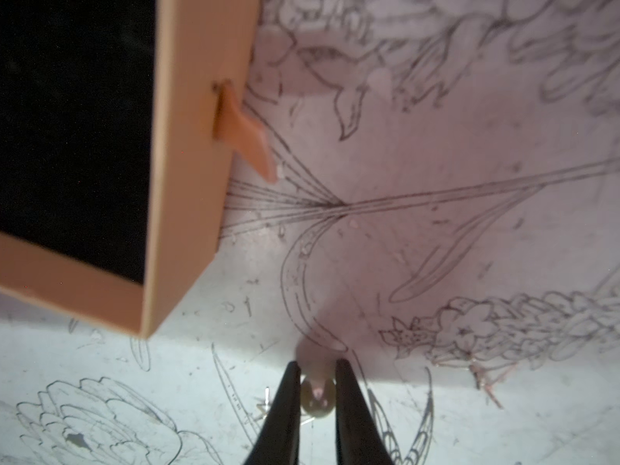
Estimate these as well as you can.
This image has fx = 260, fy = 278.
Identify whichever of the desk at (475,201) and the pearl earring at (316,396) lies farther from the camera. the pearl earring
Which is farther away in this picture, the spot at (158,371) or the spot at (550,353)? the spot at (158,371)
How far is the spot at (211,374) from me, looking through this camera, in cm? 11.1cm
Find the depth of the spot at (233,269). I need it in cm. 8.6cm
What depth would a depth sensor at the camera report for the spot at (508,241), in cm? 6.8cm
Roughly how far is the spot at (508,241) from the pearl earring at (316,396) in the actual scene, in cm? 8.3cm
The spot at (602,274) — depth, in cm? 6.7cm
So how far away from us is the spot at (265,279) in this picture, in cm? 8.5cm
